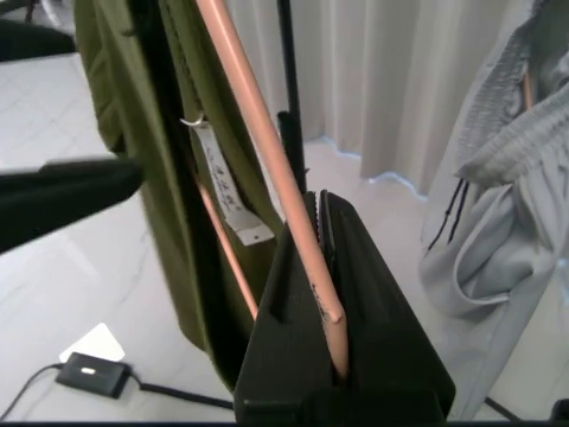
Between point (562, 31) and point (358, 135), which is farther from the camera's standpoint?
point (358, 135)

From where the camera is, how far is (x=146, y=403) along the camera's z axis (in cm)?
112.8

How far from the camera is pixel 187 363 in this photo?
121.1cm

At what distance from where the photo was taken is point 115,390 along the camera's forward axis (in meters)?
1.139

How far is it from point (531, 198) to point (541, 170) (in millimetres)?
28

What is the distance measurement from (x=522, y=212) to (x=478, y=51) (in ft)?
2.829

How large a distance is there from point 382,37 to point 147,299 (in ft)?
3.924

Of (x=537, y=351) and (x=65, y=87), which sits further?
(x=65, y=87)

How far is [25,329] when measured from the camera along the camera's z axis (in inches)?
51.84

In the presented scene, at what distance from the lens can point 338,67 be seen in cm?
146.7

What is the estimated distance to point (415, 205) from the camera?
154.1cm

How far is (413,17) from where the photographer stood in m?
1.144

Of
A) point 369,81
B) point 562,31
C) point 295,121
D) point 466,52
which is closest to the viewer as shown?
point 562,31

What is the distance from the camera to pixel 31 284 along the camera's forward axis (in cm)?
144.4

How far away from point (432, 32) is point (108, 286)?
1.394m

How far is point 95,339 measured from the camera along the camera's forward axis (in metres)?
1.277

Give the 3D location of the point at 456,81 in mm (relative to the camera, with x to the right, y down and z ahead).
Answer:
(522, -400, 1141)

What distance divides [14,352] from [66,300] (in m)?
0.221

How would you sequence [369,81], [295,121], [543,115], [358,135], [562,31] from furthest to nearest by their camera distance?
[358,135] > [369,81] > [295,121] > [562,31] > [543,115]

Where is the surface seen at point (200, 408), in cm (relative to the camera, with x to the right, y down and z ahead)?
(-24.3, 56.9, 111.1)

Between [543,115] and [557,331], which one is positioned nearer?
[543,115]

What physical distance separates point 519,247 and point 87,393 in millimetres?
1257

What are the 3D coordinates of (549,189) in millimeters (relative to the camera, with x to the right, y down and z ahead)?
(233, -21, 330)
